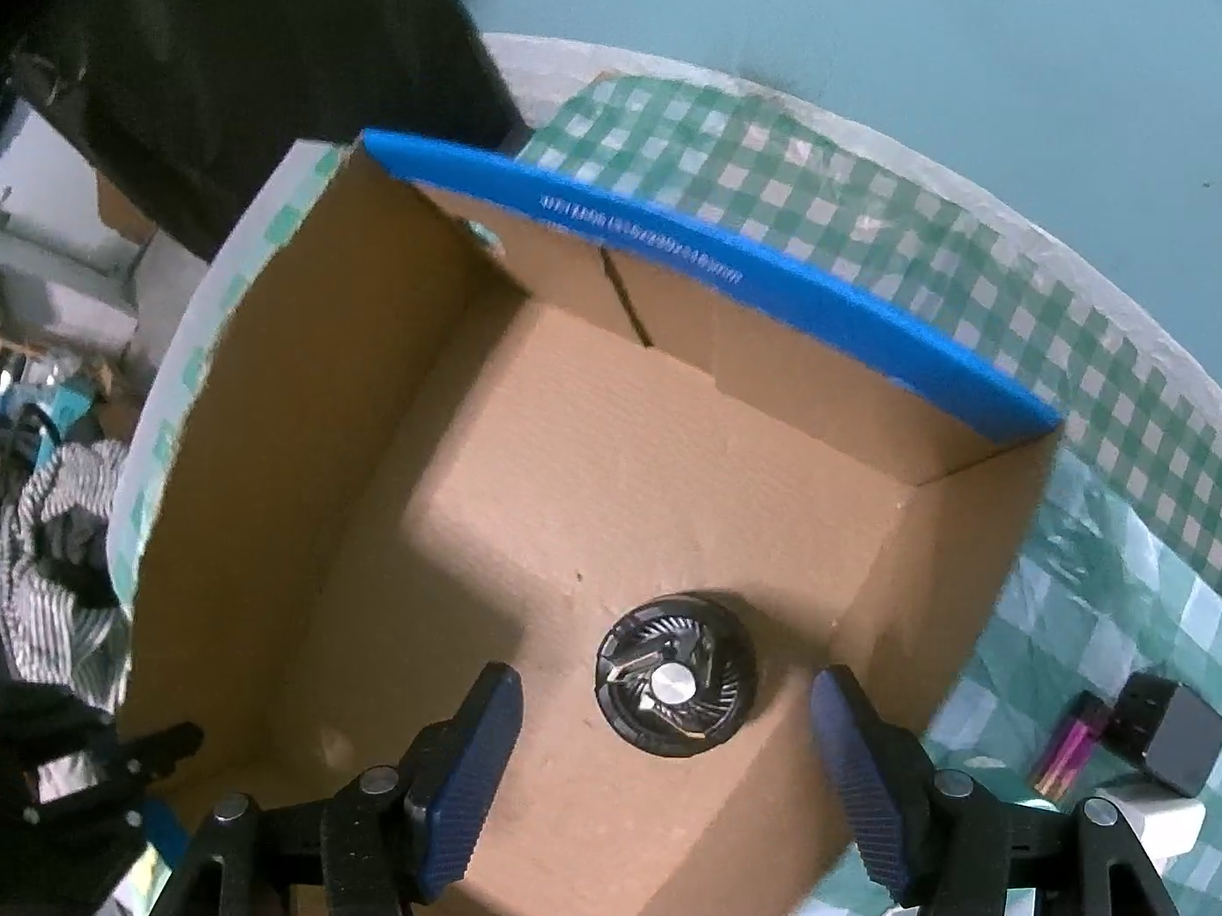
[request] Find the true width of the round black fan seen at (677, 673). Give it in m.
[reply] about 0.058 metres
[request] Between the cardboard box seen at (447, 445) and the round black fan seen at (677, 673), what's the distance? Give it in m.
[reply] about 0.144 metres
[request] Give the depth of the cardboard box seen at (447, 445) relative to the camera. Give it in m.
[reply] about 0.231 metres
